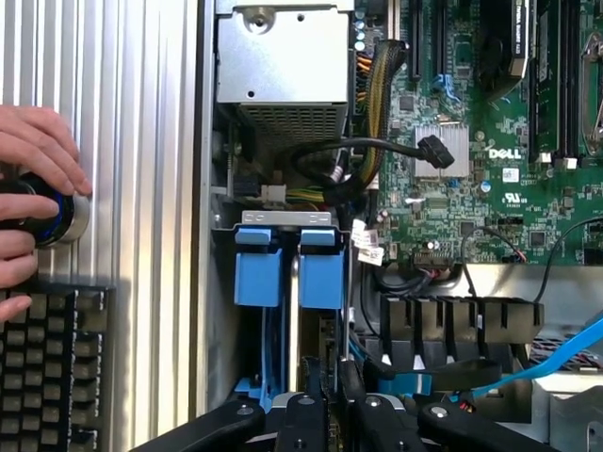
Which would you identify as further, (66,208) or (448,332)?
(66,208)

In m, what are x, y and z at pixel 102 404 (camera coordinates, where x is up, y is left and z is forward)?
(-0.158, 0.180, 0.333)

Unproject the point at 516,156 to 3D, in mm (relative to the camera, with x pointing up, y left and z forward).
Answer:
(62, -183, 312)

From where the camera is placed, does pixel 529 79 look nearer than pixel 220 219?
No

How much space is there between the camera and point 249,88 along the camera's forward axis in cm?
17.7

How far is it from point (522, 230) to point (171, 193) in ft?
1.036

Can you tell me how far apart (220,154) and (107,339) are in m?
0.246

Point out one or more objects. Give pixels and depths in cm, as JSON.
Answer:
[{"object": "motherboard", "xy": [489, 170], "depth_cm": 31.3}, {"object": "disk", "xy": [320, 273], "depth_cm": 18.4}, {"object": "keyboard", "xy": [48, 378], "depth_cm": 31.9}, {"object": "round black knob", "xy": [48, 216], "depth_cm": 31.1}, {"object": "drive cage", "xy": [287, 217], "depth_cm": 18.4}]

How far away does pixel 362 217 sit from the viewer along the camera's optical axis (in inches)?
10.58

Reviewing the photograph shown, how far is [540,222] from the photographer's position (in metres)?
0.311

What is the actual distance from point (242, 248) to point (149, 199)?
0.690 ft

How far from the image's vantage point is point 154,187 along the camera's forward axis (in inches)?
13.98

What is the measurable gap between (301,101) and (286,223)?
2.32 inches

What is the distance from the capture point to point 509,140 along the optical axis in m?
0.313

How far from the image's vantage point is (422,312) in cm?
24.1

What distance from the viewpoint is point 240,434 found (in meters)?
0.096

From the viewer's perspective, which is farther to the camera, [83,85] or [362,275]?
[83,85]

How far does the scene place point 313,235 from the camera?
0.179 metres
